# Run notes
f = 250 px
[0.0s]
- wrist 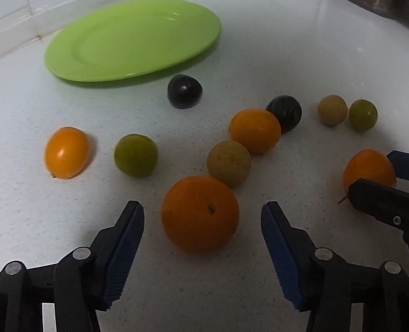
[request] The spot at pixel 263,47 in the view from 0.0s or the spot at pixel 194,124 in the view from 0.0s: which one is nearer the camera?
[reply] The spot at pixel 194,124 in the view from 0.0s
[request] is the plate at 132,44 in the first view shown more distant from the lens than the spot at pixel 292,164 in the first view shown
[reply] Yes
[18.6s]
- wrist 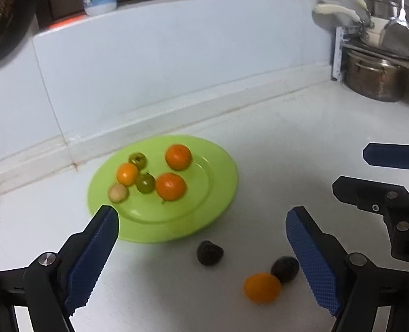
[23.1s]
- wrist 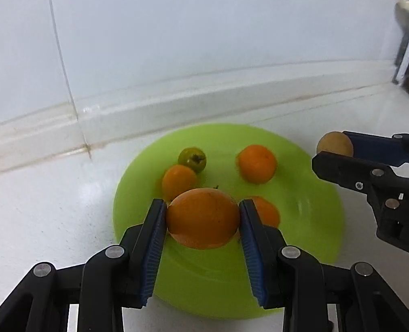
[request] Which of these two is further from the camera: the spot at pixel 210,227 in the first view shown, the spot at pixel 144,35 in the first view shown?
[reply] The spot at pixel 144,35 in the first view shown
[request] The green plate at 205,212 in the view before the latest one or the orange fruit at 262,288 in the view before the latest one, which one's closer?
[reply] The orange fruit
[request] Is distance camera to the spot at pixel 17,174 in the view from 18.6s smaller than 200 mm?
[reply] No
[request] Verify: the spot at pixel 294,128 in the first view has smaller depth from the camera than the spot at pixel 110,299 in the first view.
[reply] No
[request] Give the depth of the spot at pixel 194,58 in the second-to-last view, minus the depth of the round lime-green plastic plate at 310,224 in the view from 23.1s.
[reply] 224 mm
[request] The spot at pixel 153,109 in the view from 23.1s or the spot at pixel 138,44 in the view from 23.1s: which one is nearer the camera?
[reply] The spot at pixel 138,44 in the view from 23.1s
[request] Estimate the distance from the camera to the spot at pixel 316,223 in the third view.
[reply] Approximately 217 mm
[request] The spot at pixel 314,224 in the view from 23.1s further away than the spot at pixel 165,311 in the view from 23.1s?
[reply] Yes
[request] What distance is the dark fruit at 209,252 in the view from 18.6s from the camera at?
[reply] Approximately 249 mm
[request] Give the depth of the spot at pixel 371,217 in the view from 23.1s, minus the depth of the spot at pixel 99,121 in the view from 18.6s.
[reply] -188 mm
